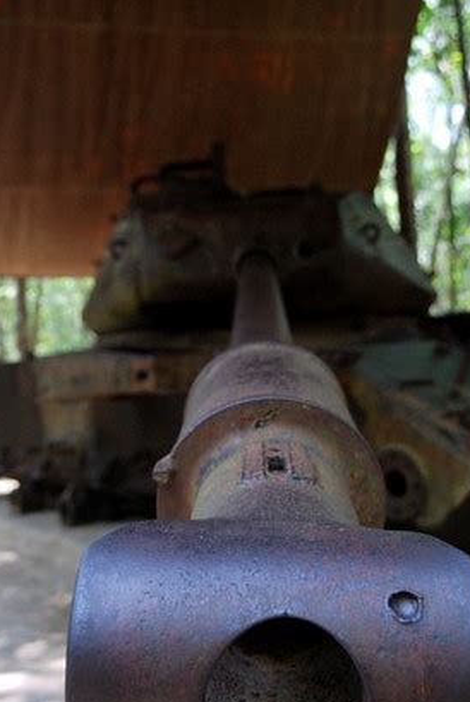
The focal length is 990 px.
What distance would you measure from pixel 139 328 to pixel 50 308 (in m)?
26.7

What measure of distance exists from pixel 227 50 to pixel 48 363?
2.96 metres

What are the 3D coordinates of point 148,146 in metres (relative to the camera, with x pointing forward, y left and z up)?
(8.59, 0.74, 1.75)

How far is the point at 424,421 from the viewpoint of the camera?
4.93m

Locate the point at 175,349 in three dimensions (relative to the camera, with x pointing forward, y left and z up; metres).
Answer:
(6.11, 0.36, 0.01)

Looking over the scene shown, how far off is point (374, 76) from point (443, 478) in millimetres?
4489

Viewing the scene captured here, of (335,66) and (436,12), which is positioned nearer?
(335,66)

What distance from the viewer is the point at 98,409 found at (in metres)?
6.70

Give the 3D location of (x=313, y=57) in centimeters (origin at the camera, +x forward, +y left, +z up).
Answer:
(798, -63, 235)

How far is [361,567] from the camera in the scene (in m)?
1.16

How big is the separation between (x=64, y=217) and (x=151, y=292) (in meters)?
3.29

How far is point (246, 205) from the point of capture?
6089 millimetres

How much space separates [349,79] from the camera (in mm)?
8230

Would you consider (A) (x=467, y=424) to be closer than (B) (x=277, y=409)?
No

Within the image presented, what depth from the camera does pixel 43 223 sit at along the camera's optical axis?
923 centimetres

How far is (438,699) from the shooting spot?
3.67ft

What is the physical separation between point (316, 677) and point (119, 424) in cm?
542

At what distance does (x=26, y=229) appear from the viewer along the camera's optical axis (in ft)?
30.3

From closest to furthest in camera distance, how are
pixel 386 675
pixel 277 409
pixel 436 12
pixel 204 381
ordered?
1. pixel 386 675
2. pixel 277 409
3. pixel 204 381
4. pixel 436 12

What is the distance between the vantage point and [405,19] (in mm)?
7766

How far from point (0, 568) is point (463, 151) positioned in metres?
18.4

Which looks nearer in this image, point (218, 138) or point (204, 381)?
point (204, 381)

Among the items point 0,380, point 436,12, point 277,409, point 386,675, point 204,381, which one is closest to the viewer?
point 386,675
